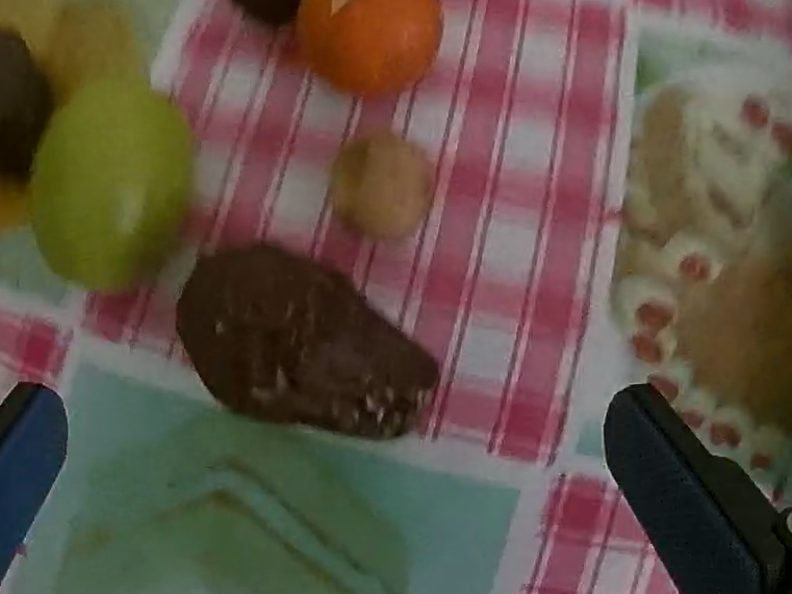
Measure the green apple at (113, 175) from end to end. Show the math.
Actual size ≈ 4.8 cm
Edge pixels: (74, 282), (147, 84)
Size in the image = √((147 - 74)² + (282 - 84)²) = 211 px
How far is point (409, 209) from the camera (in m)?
0.133
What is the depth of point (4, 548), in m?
0.076
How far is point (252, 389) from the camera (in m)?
0.118
